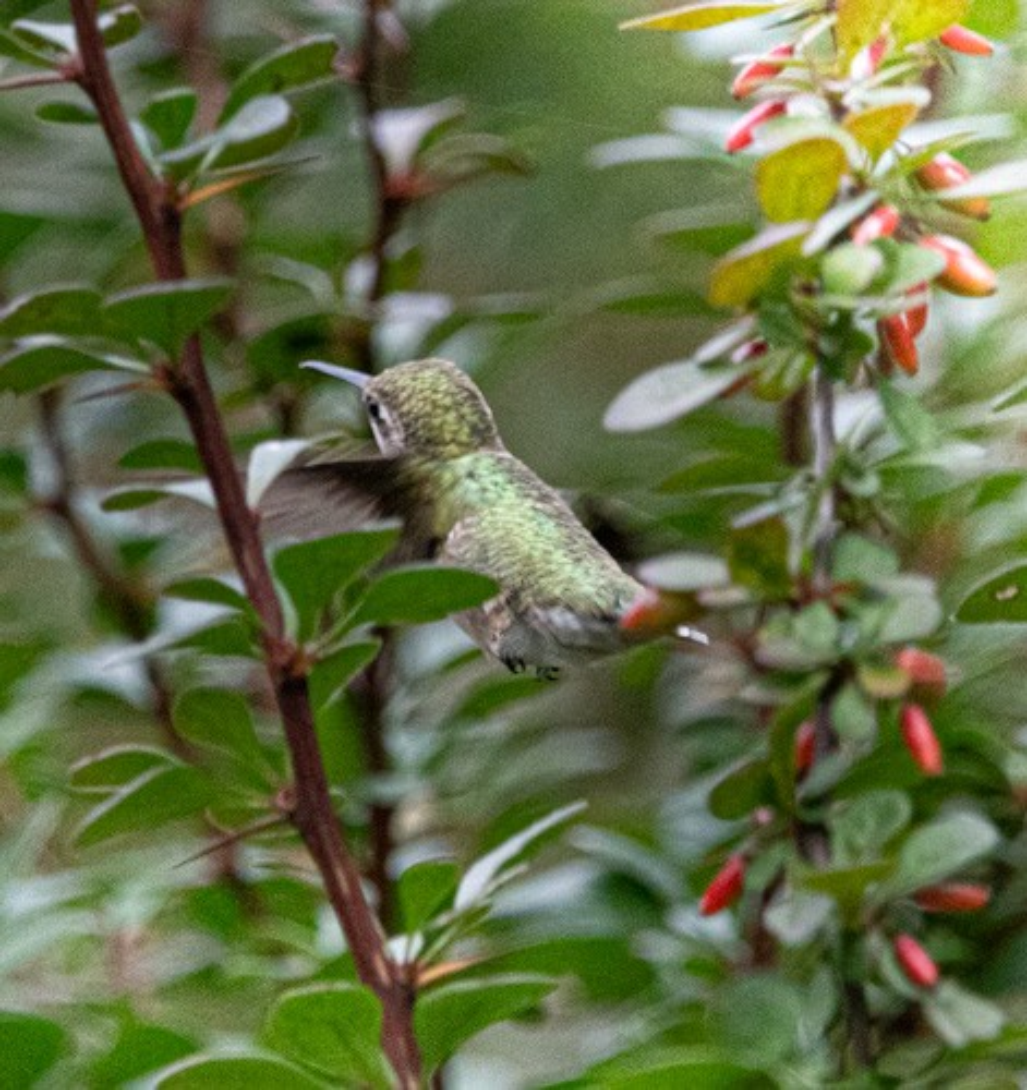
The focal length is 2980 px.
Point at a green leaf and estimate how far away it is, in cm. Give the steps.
Position in the image: (421, 594)
Edges: (356, 609), (493, 583)
Size in pixels = √((493 - 356)² + (609 - 583)²) = 139 px
True size ≈ 2.4 cm
Distance from the camera = focal length · true size / size in pixels = 2980 · 2.4 / 139 = 51.5 cm
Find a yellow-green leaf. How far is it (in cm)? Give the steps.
Position in the image: (755, 264)
Edges: (709, 299), (807, 223)
Size in pixels = √((807 - 709)² + (299 - 223)²) = 124 px
True size ≈ 2.0 cm
Distance from the camera = focal length · true size / size in pixels = 2980 · 2.0 / 124 = 48.1 cm
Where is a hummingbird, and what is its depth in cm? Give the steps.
Position in the image: (474, 522)
Edges: (304, 365), (631, 644)
Size in pixels = √((631 - 304)² + (644 - 365)²) = 430 px
True size ≈ 8.2 cm
Distance from the camera = focal length · true size / size in pixels = 2980 · 8.2 / 430 = 56.8 cm
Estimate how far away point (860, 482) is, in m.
0.495
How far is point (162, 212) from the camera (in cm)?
54.6
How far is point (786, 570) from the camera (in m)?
0.489
